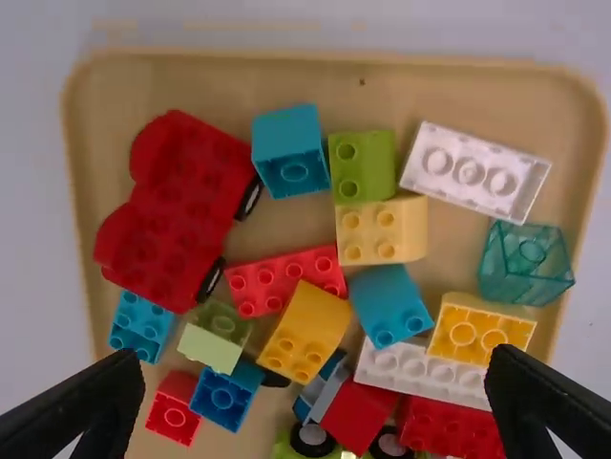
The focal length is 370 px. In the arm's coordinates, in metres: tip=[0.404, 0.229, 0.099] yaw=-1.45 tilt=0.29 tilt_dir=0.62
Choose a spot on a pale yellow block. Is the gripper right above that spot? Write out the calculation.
Pale yellow block: at (382, 230)
Going straight down, the gripper lands at: (342, 263)
Error right in the picture ≈ 0.019 m
Error up in the picture ≈ 0.017 m
Picture right, in the arm's axes = (cos(yaw), sin(yaw)) = (cos(-1.45), sin(-1.45)) = (0.121, -0.993)
Picture up, in the arm's axes = (-sin(yaw), cos(yaw)) = (0.993, 0.121)
Move = error right × picture right + error up × picture up = 0.019 × (0.121, -0.993) + 0.017 × (0.993, 0.121) = (0.019, -0.017) m
Goal = tip + move = (0.404, 0.229) + (0.019, -0.017) = (0.423, 0.212) m
Distance to move = √(0.019² + (-0.017)²) = 0.025 m
Lined up (within 0.02 m)? 0.025 ≥ 0.02, so no
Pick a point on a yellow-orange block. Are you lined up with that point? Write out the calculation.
Yellow-orange block: at (306, 329)
Going straight down, the gripper lands at: (342, 263)
Error right in the picture ≈ -0.017 m
Error up in the picture ≈ -0.033 m
Picture right, in the arm's axes = (cos(yaw), sin(yaw)) = (cos(-1.45), sin(-1.45)) = (0.121, -0.993)
Picture up, in the arm's axes = (-sin(yaw), cos(yaw)) = (0.993, 0.121)
Move = error right × picture right + error up × picture up = -0.017 × (0.121, -0.993) + (-0.033) × (0.993, 0.121) = (-0.035, 0.013) m
Goal = tip + move = (0.404, 0.229) + (-0.035, 0.013) = (0.369, 0.242) m
Distance to move = √((-0.035)² + 0.013²) = 0.037 m
Lined up (within 0.02 m)? 0.037 ≥ 0.02, so no
